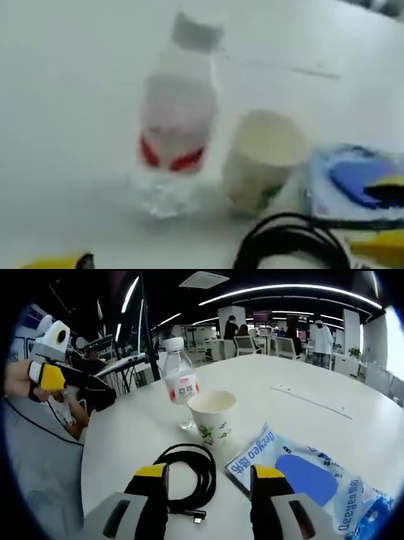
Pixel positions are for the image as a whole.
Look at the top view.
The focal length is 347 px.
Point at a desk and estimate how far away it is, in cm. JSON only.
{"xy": [10, 131], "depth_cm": 29.0}
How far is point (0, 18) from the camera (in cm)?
43.9
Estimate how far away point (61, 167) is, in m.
0.285
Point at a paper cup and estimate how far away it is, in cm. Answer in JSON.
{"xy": [263, 162], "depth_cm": 26.4}
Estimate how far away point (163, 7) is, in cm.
64.2
